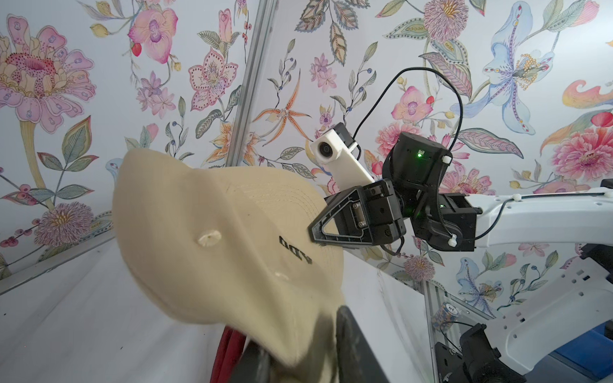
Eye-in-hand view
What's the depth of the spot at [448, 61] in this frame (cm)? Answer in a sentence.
The spot at [448, 61] sits about 57.7 centimetres away.
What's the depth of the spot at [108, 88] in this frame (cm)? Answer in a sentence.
The spot at [108, 88] sits about 42.8 centimetres away.
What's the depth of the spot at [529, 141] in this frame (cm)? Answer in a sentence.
The spot at [529, 141] sits about 57.2 centimetres away.
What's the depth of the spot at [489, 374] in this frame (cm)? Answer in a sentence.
The spot at [489, 374] sits about 40.4 centimetres away.
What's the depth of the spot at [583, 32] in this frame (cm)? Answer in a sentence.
The spot at [583, 32] sits about 48.1 centimetres away.
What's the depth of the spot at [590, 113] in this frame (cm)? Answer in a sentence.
The spot at [590, 113] sits about 51.6 centimetres away.
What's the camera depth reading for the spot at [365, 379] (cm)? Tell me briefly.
6.2 centimetres.
